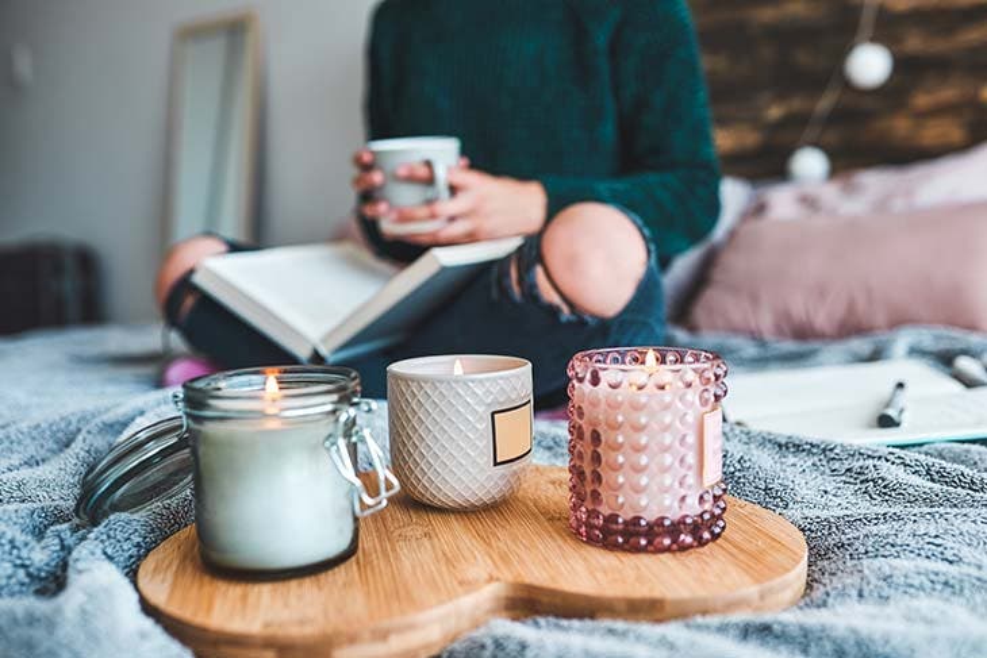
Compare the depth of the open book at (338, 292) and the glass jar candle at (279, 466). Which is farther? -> open book
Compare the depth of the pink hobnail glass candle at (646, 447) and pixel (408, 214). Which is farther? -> pixel (408, 214)
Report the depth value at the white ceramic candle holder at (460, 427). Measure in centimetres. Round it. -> 78
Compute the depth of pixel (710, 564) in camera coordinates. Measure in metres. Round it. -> 0.72
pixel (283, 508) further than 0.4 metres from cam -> yes
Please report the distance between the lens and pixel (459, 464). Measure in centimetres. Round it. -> 78
